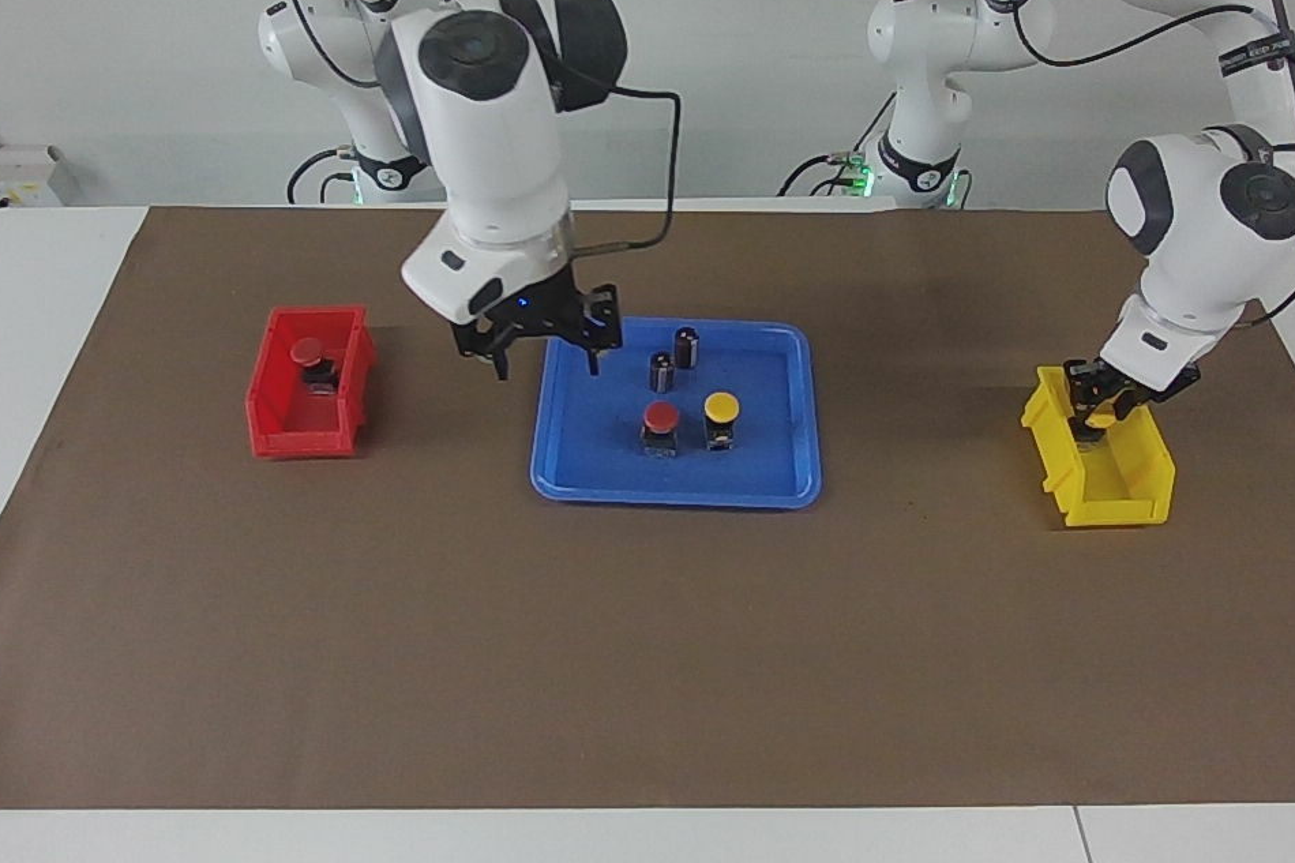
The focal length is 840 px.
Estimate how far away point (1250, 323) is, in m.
1.141
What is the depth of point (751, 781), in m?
0.794
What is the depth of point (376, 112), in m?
1.188
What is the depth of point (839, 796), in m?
0.790
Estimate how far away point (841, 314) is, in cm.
113.8
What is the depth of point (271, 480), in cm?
97.3
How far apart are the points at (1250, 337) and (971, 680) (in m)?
0.656
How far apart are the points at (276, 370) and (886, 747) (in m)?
0.799
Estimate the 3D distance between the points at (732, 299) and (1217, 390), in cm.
63.4
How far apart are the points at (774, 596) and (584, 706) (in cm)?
23.1
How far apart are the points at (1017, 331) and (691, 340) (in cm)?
44.3
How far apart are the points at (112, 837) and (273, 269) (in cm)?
69.7
